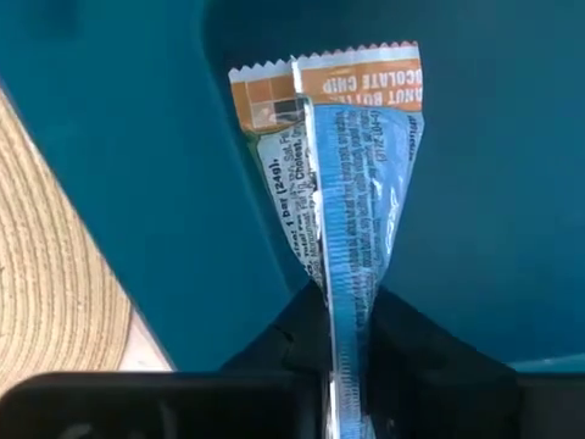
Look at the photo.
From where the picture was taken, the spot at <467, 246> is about 13 cm away.
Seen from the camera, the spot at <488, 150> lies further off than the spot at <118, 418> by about 8 cm.
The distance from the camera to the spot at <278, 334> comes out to 7 cm.
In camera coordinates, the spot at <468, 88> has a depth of 11 cm.
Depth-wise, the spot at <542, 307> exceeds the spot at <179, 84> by 3 cm.
